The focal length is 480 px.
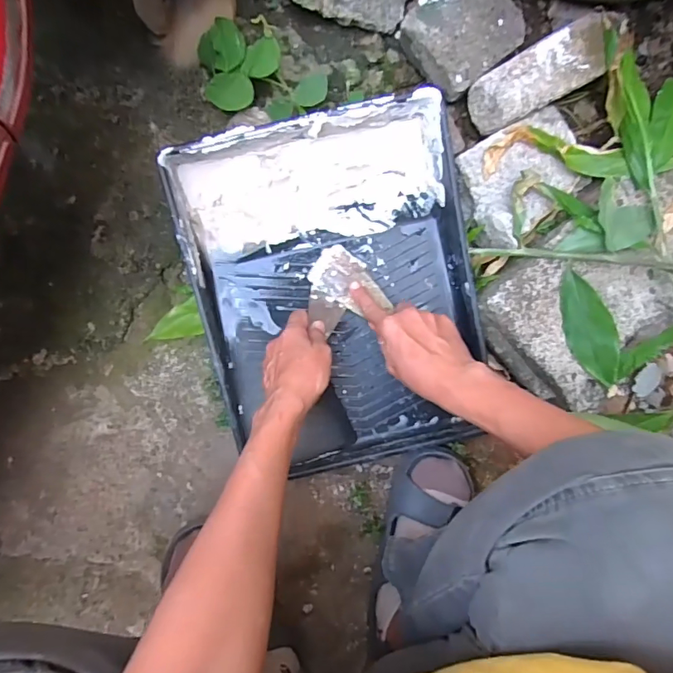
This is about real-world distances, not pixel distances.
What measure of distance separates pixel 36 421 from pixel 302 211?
36.6 centimetres

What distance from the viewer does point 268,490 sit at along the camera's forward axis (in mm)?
339

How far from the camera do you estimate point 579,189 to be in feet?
1.84

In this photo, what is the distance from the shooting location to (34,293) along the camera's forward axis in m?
0.50

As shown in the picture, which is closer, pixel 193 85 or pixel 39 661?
pixel 39 661

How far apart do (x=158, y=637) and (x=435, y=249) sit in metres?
0.42

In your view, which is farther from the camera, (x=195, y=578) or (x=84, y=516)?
(x=84, y=516)

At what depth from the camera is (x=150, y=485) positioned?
0.53 meters

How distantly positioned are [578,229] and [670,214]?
0.384ft

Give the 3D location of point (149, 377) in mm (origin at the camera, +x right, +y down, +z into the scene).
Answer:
(-208, 46, 530)

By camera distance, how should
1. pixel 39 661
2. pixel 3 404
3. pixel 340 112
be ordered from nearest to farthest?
pixel 39 661 < pixel 340 112 < pixel 3 404

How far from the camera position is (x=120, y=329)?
1.711ft

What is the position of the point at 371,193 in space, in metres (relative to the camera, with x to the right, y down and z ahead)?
(0.039, -0.159, 0.530)

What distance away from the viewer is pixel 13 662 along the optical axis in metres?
0.23

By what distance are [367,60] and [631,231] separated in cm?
35.5

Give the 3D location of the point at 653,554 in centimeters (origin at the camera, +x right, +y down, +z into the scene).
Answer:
(12.7, 8.8, 19.1)

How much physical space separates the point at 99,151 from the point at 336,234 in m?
0.27

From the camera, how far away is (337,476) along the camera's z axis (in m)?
0.57

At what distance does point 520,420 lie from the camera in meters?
0.37

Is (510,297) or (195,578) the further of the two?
(510,297)

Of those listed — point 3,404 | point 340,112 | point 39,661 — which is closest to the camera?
point 39,661

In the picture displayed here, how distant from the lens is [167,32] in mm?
504

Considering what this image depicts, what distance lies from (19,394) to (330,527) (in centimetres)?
37.3
